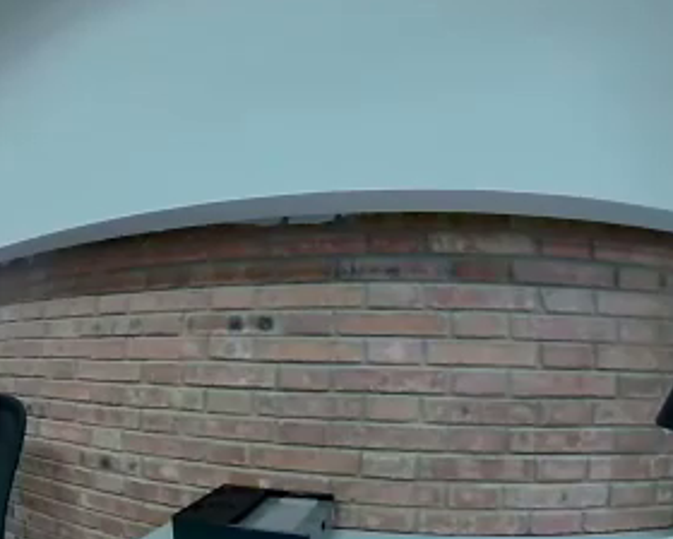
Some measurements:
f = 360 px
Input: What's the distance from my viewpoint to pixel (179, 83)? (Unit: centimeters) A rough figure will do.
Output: 85 cm
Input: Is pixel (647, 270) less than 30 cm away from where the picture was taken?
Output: no
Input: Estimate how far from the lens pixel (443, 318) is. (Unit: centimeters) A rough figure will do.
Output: 70 cm
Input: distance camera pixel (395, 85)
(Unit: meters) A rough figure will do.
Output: 0.72 m
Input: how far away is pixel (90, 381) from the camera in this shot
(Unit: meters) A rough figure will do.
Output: 0.83 m
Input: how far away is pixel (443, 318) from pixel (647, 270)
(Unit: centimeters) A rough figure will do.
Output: 48 cm
